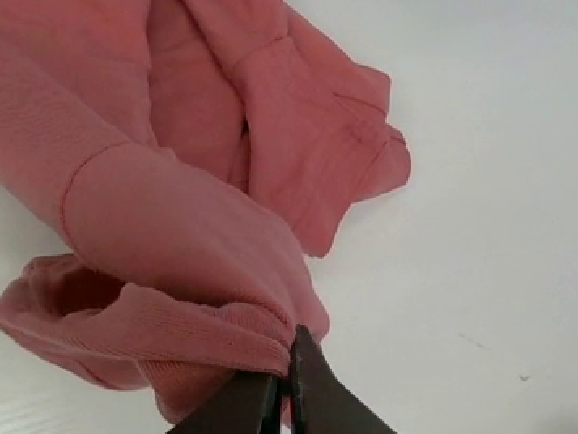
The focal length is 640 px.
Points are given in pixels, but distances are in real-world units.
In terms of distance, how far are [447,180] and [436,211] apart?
27 mm

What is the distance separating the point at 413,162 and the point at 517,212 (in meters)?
0.116

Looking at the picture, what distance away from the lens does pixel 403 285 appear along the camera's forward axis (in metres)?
0.468

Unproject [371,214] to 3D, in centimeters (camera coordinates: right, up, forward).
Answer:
(5.9, 0.1, 45.8)

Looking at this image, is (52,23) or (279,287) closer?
(279,287)

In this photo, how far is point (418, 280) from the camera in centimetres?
47.5

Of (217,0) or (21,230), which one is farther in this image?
(217,0)

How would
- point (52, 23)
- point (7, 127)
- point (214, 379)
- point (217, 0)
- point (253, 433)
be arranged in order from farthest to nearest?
point (217, 0) → point (52, 23) → point (7, 127) → point (214, 379) → point (253, 433)

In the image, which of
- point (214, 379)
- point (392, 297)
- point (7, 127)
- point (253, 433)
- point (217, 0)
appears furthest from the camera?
point (392, 297)

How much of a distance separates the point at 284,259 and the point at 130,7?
22.9 centimetres

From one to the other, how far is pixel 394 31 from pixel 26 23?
0.859ft

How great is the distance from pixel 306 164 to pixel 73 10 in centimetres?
15.1

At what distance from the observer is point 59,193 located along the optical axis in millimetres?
199

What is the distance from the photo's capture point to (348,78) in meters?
0.393

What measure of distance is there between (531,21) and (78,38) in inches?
15.29

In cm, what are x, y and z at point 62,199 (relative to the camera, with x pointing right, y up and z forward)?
(-7.0, 0.5, 19.6)

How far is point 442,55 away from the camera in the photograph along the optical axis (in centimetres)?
49.6

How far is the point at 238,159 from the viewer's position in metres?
0.375

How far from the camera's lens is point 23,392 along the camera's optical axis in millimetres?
343

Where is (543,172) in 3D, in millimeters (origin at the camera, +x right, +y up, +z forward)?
(219, 38, 545)

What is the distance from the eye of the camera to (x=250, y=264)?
0.156m

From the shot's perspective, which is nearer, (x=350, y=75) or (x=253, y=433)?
(x=253, y=433)

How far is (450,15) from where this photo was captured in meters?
0.503
